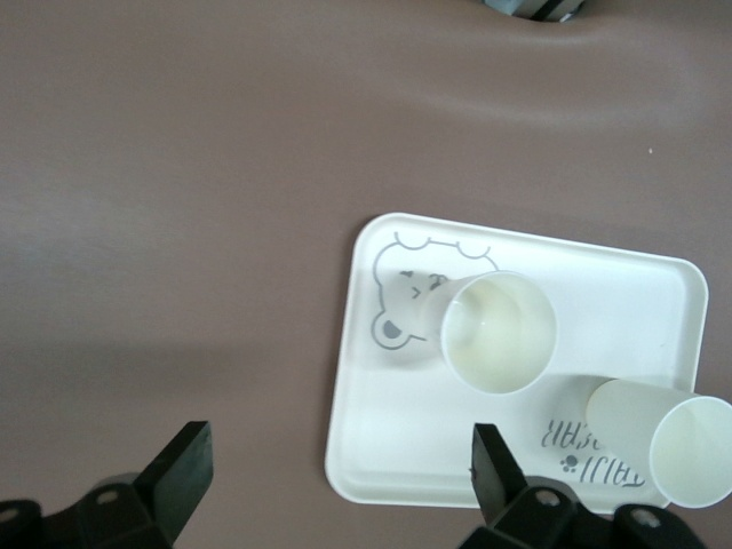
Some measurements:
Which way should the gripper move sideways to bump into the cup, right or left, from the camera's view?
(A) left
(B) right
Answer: (B)
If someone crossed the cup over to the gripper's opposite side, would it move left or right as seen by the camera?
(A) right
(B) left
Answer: (B)
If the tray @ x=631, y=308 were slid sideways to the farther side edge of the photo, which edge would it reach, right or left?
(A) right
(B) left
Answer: (B)
